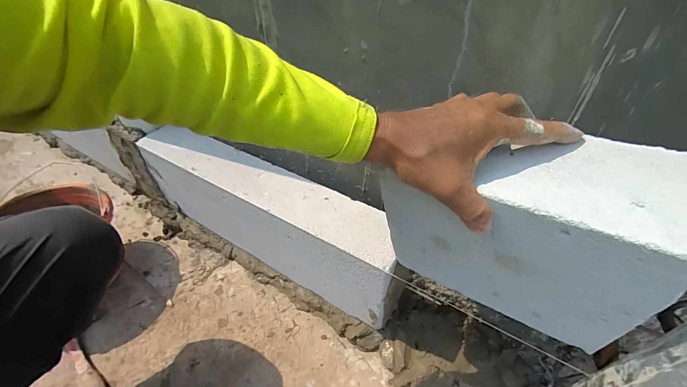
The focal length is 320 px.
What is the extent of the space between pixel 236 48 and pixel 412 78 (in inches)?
8.81

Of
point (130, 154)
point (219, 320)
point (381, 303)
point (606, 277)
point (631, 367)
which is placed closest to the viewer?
point (606, 277)

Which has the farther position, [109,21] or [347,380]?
[347,380]

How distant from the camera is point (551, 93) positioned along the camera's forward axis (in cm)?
31.0

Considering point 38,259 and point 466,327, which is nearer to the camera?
point 38,259

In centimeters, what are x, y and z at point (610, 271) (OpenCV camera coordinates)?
(19.4, 5.6, 22.9)

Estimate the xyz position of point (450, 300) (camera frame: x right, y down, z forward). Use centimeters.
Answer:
(20.4, 20.3, 60.3)

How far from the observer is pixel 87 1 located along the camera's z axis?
187 mm

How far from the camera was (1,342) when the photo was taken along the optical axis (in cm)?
32.7

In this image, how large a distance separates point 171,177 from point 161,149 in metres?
0.060

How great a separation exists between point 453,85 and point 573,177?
0.162 m

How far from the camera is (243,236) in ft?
2.184

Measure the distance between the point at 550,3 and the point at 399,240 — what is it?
0.270 m

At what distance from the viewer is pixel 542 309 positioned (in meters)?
0.317

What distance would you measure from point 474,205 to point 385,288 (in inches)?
10.24

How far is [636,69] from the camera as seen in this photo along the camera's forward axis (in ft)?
0.871

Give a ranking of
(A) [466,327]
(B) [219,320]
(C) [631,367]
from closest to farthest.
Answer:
(C) [631,367] < (A) [466,327] < (B) [219,320]

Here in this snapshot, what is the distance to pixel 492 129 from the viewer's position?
0.239 m

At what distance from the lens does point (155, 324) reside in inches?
24.32

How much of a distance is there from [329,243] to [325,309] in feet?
0.671

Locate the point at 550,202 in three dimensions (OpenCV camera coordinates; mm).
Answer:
(153, 6, 235)

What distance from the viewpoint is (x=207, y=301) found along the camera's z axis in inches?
25.80
